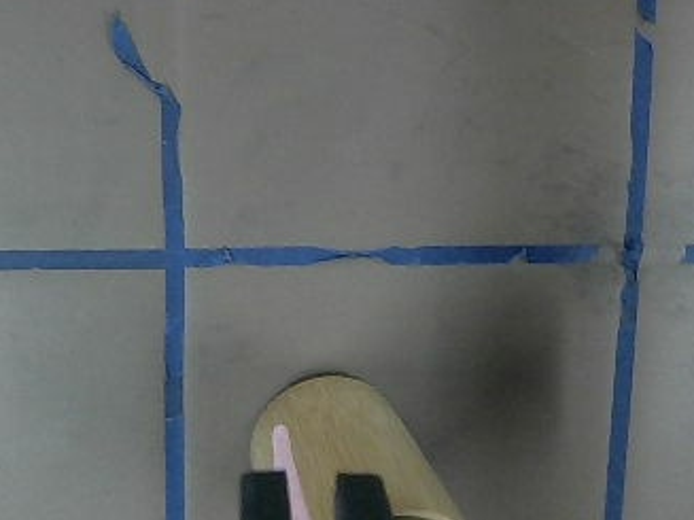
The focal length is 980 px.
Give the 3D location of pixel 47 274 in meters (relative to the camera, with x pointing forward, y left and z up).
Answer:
(0.481, 0.149, -0.008)

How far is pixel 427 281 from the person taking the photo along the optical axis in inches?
20.29

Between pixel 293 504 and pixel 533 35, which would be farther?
pixel 533 35

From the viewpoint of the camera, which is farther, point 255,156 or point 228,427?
point 228,427

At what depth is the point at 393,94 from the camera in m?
0.489

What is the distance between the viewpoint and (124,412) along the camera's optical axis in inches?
19.86

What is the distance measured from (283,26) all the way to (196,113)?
6.0 centimetres

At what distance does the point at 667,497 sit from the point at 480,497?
0.341 feet

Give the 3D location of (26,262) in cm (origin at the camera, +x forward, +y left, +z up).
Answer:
(47.8, 15.9, -0.2)

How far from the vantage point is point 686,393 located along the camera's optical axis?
0.554 metres

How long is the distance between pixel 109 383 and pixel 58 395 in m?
0.027

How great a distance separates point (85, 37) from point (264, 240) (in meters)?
0.134

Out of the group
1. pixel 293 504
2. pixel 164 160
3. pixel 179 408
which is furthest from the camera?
pixel 179 408

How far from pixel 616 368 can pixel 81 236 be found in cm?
28.9

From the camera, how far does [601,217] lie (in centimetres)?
52.3

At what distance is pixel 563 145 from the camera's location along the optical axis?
1.674 ft

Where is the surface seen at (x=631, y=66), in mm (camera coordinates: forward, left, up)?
(507, -143, 98)

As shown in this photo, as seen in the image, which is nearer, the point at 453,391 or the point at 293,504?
the point at 293,504

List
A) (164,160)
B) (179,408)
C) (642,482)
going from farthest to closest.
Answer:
(642,482) → (179,408) → (164,160)

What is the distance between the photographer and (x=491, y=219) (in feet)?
1.684

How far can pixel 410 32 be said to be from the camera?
0.483m

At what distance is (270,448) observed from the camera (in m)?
0.476

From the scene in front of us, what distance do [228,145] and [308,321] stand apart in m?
0.100
